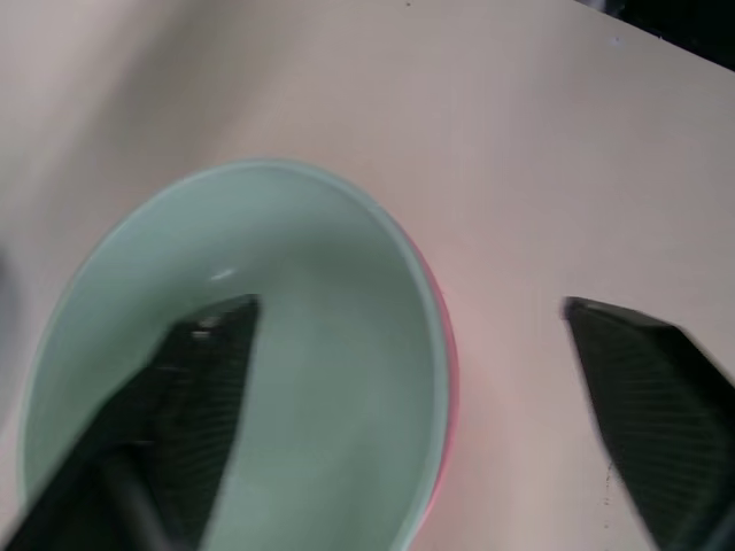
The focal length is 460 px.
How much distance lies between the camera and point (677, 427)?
0.066 metres

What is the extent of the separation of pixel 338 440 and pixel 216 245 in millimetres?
77

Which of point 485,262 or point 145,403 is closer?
point 145,403

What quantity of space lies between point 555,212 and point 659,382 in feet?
0.338

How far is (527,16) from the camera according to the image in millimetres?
182

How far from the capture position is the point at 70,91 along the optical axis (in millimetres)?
250

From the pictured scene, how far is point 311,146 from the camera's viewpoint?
0.194 metres

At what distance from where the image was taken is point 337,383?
0.152 meters

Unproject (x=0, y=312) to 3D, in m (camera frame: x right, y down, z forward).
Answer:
(-0.186, 0.018, 0.226)

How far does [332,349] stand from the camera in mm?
155

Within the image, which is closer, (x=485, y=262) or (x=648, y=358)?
(x=648, y=358)

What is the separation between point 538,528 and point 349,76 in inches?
7.29

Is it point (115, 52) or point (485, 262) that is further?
point (115, 52)

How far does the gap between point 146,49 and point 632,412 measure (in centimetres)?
27.4

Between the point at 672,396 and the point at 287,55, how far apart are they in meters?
0.207

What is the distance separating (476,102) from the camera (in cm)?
18.0

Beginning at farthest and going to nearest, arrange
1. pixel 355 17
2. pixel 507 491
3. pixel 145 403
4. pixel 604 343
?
pixel 355 17
pixel 507 491
pixel 604 343
pixel 145 403

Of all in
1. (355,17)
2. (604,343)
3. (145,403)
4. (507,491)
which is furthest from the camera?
(355,17)

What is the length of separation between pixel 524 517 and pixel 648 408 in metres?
0.077

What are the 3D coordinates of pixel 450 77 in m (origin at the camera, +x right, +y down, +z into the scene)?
(0.034, -0.082, 0.186)

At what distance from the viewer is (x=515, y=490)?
13.3 centimetres

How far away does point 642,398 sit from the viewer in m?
0.073

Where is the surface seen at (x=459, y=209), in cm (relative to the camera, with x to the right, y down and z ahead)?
(3.4, -2.5, 16.9)
